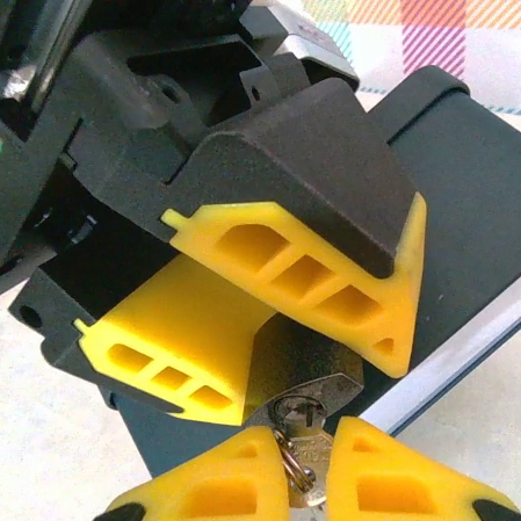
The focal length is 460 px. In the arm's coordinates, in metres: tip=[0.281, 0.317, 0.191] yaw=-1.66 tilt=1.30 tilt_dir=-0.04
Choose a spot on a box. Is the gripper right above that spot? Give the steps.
Box: at (490, 222)
Spot straight below the gripper: below the picture
Gap right in the picture ≈ 0.055 m
Gap up in the picture ≈ 0.061 m
Picture right, in the arm's axes = (cos(yaw), sin(yaw)) = (cos(-1.66), sin(-1.66)) = (-0.089, -0.996)
Picture up, in the arm's axes = (-sin(yaw), cos(yaw)) = (0.996, -0.089)
Move = gap right × picture right + gap up × picture up = 0.055 × (-0.089, -0.996) + 0.061 × (0.996, -0.089) = (0.056, -0.060) m
Target = tip + move = (0.281, 0.317) + (0.056, -0.060) = (0.337, 0.257) m
Distance to move = √(0.056² + (-0.060)²) = 0.082 m
Lined up (within 0.02 m)? 0.082 ≥ 0.02, so no
